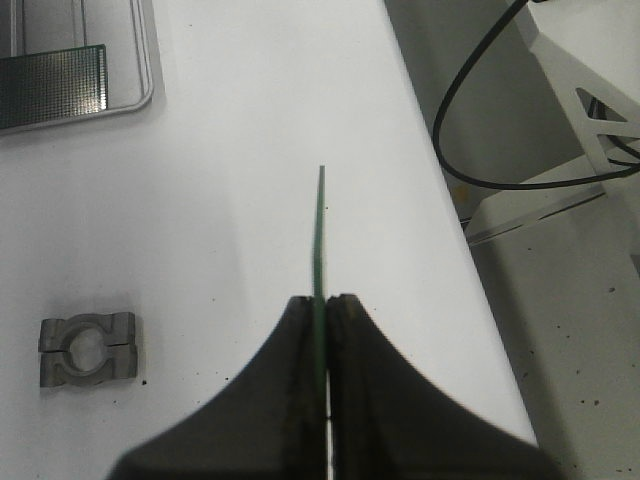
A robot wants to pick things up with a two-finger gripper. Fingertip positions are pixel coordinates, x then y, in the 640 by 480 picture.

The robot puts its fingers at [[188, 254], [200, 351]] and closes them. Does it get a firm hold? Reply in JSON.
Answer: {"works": false, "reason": "misses"}

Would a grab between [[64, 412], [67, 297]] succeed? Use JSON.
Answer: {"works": true}

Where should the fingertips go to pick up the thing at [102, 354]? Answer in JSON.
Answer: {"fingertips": [[90, 297], [91, 406]]}

